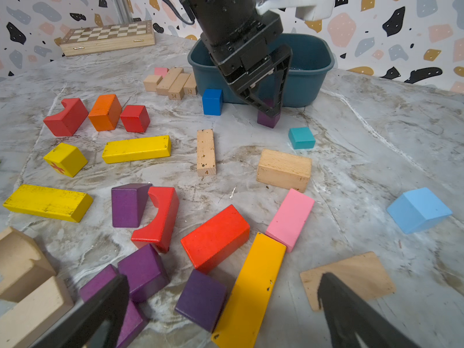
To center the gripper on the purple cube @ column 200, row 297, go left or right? left
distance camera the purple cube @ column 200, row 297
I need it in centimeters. 14.8 cm
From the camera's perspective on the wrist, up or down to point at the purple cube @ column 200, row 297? down
